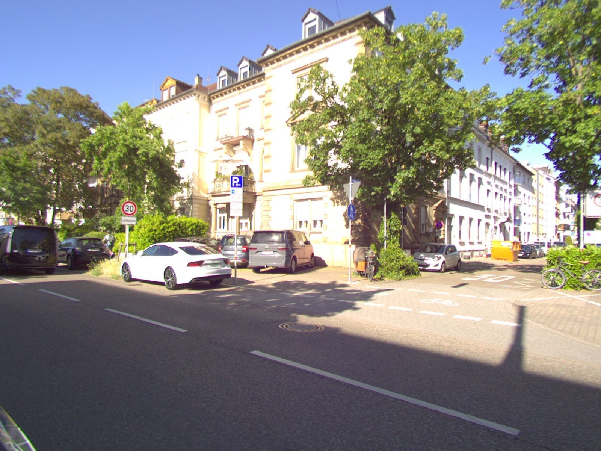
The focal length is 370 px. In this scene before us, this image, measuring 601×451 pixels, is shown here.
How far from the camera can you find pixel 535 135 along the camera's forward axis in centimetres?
1673

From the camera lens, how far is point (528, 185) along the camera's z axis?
194 ft

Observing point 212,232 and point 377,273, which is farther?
point 212,232

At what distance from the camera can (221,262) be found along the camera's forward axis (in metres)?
11.6

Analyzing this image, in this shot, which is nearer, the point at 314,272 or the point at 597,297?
the point at 597,297

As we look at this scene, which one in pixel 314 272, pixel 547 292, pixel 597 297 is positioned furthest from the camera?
pixel 314 272

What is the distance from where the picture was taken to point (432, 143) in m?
15.3

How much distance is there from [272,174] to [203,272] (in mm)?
13959

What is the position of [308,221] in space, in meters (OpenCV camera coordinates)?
(0.46, -0.23, 22.29)

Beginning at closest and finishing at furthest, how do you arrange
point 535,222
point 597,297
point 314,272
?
point 597,297 < point 314,272 < point 535,222

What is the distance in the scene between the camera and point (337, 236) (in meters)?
20.8

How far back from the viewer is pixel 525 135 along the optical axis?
1463 centimetres

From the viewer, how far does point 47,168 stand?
29999mm

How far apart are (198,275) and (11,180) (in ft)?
75.1

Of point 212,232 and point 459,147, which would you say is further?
point 212,232

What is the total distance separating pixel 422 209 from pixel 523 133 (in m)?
11.8

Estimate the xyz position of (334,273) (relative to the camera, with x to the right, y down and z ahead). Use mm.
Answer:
(1662, 2260, 18458)

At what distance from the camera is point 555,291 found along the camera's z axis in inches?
504

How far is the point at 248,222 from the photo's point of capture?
27.7 metres

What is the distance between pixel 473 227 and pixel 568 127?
24.6 m

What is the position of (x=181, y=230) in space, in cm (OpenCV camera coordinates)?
(-758, 35, 2373)

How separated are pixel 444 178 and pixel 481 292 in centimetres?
583

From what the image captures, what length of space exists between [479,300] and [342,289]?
420 cm
